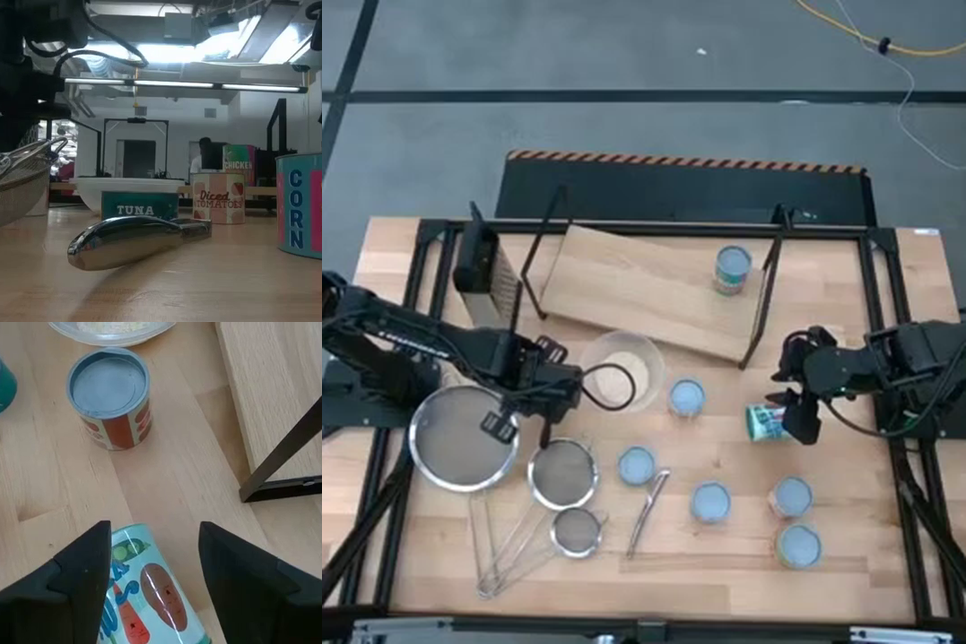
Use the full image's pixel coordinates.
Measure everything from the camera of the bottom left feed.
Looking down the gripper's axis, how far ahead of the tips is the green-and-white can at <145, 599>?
3.5cm
